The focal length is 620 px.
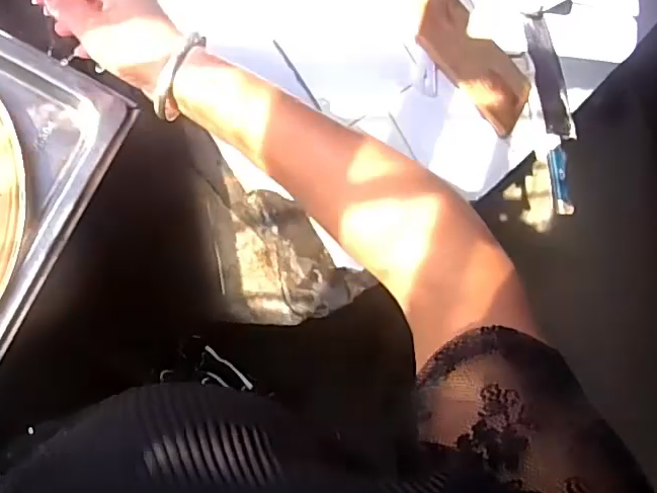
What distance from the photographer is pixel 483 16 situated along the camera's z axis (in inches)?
29.94

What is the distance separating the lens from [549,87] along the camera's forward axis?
2.672ft

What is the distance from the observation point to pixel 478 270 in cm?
34.4

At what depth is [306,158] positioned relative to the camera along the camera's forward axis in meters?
0.36

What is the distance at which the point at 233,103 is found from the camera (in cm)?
35.1

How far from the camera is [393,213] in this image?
1.170 feet

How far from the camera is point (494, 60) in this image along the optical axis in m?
0.73

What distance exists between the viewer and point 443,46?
2.266 ft
